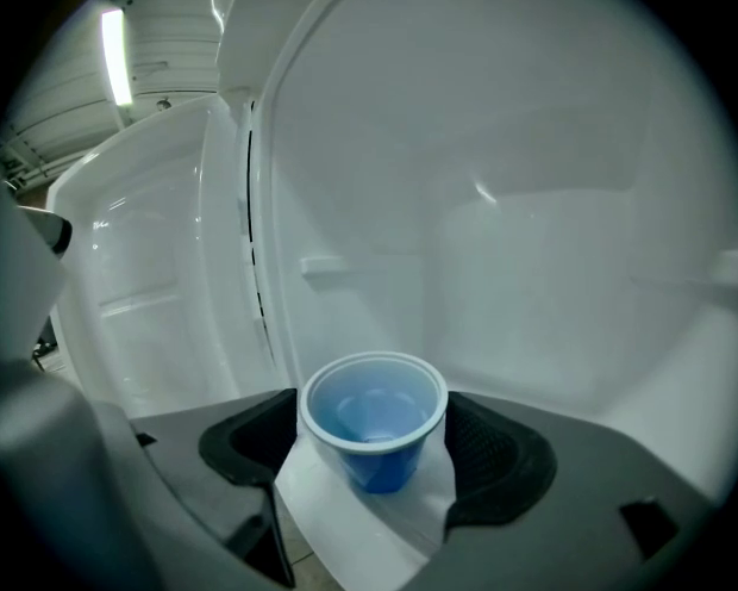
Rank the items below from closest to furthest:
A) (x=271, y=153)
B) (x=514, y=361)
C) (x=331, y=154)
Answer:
1. (x=271, y=153)
2. (x=331, y=154)
3. (x=514, y=361)

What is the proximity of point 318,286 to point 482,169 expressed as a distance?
0.574 feet

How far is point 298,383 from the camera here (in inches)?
4.92

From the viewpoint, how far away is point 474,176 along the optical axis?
13.5cm

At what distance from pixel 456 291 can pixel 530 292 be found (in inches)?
2.71

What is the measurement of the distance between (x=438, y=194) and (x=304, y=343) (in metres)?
0.18

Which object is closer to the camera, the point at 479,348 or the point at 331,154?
the point at 331,154

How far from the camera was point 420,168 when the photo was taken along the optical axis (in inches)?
6.50

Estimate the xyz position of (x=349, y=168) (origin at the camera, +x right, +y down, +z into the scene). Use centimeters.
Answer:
(-1.6, -10.2, 12.8)

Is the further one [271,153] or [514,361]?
[514,361]

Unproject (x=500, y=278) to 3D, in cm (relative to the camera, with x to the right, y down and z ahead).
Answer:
(11.8, -1.6, 14.0)

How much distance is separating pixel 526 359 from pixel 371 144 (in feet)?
0.80

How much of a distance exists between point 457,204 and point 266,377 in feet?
0.75

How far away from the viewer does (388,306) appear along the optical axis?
0.537 ft

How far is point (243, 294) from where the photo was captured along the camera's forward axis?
11.5 cm

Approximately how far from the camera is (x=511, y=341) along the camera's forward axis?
0.14 m

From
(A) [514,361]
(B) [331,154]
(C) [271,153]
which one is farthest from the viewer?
(A) [514,361]

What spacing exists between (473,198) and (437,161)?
5.4 centimetres

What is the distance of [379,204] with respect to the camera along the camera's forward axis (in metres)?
0.15

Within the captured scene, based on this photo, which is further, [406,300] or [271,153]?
[406,300]

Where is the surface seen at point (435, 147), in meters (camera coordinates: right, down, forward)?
(0.067, -0.152, 0.149)

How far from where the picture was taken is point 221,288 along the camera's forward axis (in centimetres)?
10.9

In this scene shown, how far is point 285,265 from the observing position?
0.368ft
